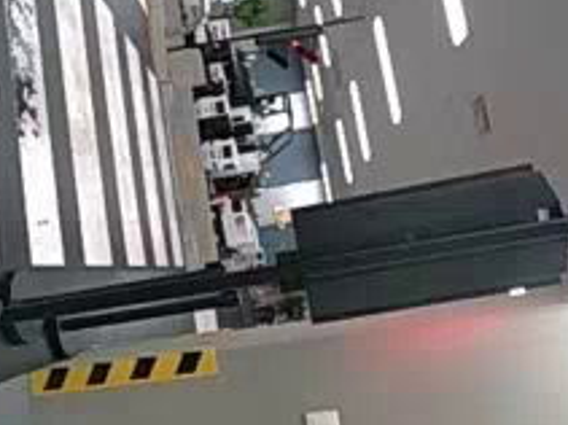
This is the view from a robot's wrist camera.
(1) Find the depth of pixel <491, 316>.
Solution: 2373 mm
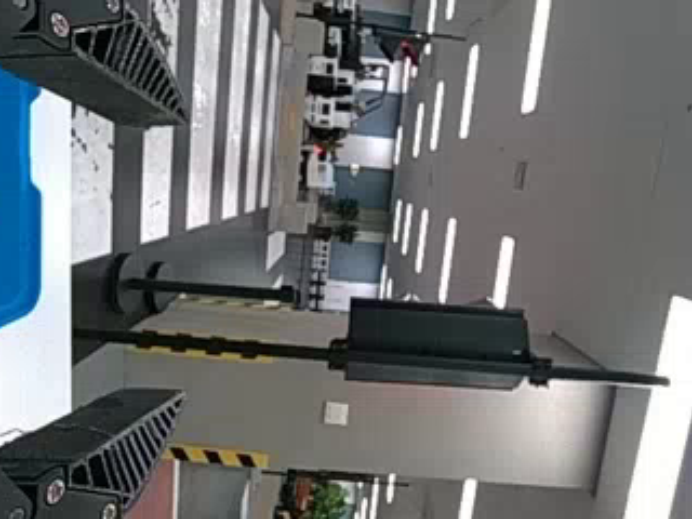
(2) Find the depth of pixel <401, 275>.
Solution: 10276 mm
